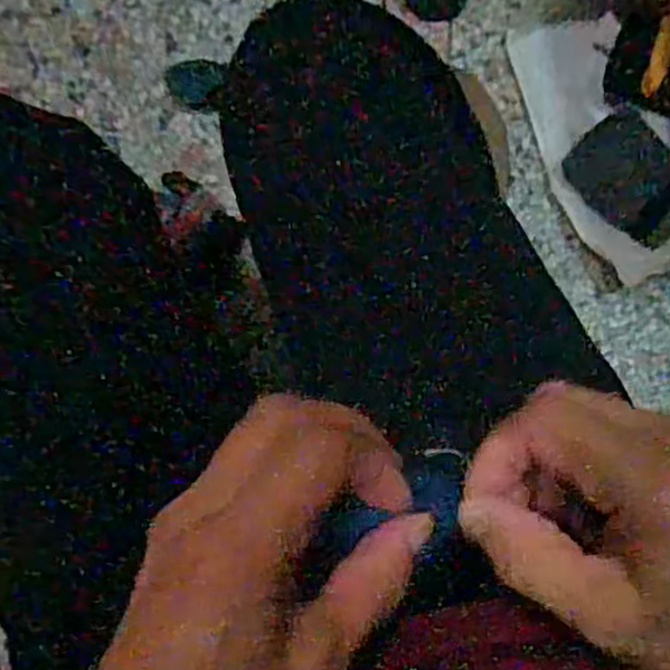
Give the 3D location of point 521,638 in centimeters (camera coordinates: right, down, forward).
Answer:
(6.9, 11.2, 25.8)

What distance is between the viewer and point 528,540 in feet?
0.753

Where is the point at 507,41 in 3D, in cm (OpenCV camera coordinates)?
(18.3, -28.6, 82.1)

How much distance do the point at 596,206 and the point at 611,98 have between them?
9.8cm

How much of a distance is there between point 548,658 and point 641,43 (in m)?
0.643

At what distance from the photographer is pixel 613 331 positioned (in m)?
0.778

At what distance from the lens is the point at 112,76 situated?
2.754ft

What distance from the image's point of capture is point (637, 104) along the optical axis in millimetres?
746

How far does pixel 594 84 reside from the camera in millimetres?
798

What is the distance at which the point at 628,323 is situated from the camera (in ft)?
2.561

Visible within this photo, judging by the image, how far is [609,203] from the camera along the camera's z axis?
0.776 m

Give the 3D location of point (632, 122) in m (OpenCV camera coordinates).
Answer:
(0.293, -0.200, 0.752)

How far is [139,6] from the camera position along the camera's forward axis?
0.845m

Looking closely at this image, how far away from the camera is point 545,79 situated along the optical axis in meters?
0.812
